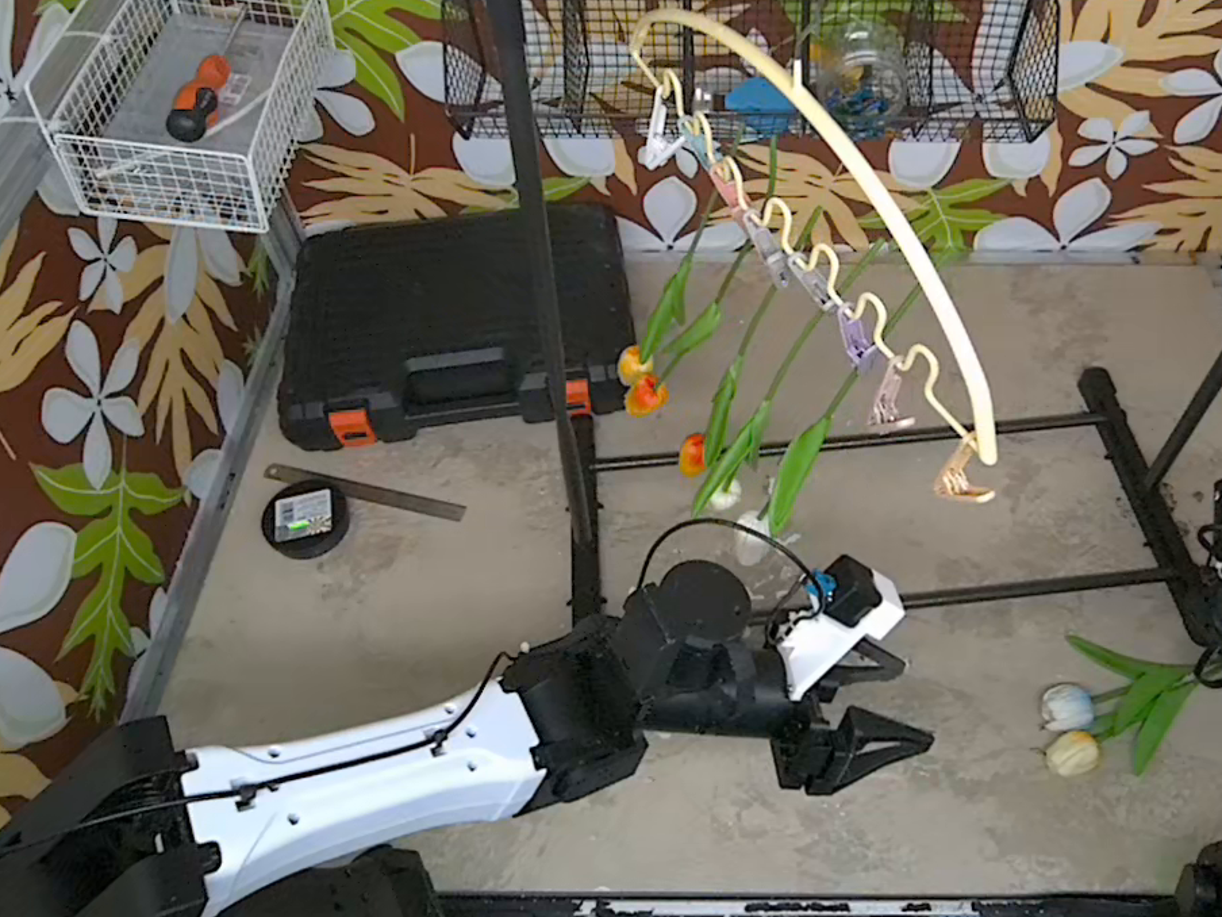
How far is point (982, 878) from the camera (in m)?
0.803
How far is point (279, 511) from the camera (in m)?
0.983
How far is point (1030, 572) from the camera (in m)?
0.969
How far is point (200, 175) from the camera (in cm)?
78.7
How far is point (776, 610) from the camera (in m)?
0.616
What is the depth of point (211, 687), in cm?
90.2
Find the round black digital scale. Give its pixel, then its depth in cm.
(303, 521), 97.7 cm
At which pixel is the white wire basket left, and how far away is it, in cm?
(180, 95), 81.8 cm
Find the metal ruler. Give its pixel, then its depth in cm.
(388, 498), 101.8 cm
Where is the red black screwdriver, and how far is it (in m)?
(192, 114), 0.810 m
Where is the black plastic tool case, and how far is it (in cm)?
(406, 319), 106.8 cm
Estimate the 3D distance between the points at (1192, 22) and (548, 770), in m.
0.942
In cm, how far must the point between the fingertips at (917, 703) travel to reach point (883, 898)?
22.0
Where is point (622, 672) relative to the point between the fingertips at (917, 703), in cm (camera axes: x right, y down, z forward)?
-19.4, -5.1, -9.4
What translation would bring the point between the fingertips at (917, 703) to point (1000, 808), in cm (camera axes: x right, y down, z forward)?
10.1, 14.1, 15.2
